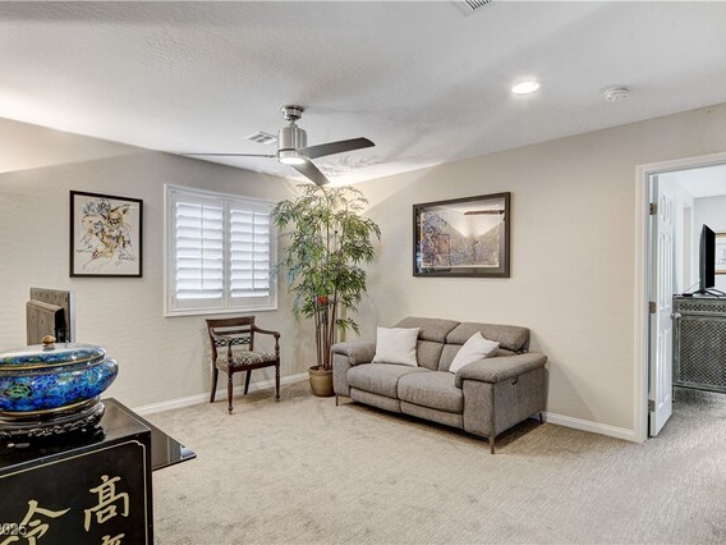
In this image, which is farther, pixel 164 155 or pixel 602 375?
pixel 164 155

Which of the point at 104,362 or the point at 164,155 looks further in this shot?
the point at 164,155

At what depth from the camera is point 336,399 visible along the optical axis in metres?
4.48

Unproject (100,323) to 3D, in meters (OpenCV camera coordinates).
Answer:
(-2.34, 0.45, 3.86)

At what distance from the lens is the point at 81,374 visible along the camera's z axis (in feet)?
3.32

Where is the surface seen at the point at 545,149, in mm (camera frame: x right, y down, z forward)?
(1645, -1114, 3907)

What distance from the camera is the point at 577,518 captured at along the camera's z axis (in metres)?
2.34

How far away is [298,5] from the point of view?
196 centimetres

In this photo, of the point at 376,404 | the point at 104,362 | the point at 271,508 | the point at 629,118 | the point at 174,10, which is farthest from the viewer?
the point at 376,404

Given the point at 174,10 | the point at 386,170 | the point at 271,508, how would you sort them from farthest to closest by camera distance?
the point at 386,170 > the point at 271,508 > the point at 174,10

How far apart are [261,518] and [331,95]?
2.62 metres

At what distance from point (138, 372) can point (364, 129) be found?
3047mm

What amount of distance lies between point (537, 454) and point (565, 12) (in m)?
2.82

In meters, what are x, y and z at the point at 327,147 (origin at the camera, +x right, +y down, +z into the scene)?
(-0.23, -0.83, 2.87)

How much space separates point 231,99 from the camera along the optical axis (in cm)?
298

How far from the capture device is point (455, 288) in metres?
4.58

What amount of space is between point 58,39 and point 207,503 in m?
2.65

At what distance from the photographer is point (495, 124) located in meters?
3.47

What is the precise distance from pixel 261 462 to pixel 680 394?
4.57m

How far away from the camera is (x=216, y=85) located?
2.77 metres

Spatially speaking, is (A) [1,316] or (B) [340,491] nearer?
(B) [340,491]

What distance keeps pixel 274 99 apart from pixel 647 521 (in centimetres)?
336

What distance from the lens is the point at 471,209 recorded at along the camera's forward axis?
4.44 meters
